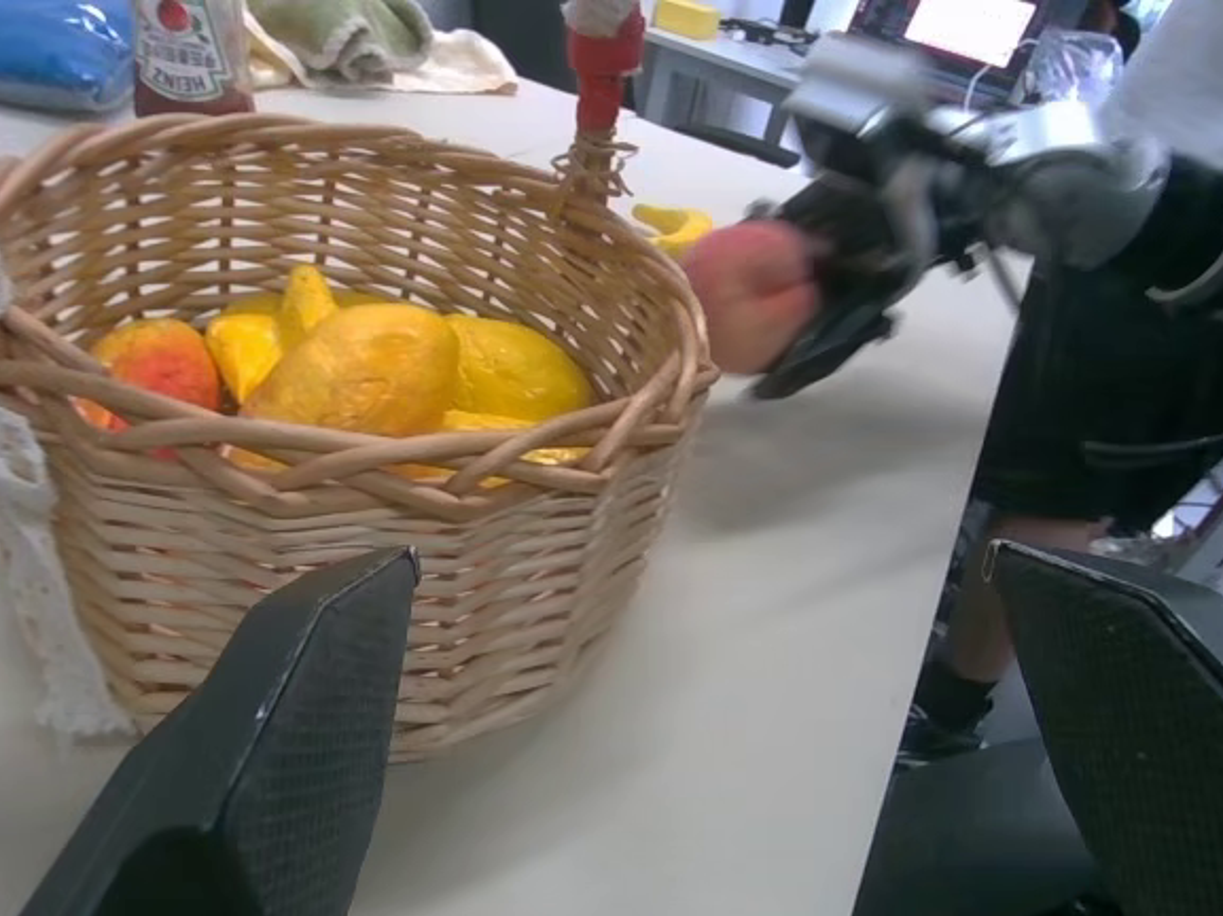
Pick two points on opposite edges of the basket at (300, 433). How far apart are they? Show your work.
True span ≈ 13.3 cm
Opposite edges: (9, 408), (676, 467)
Span in the image = √((676 − 9)² + (467 − 408)²) = 670 px
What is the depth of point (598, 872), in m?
0.21
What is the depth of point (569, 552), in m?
0.18
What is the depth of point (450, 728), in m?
0.20
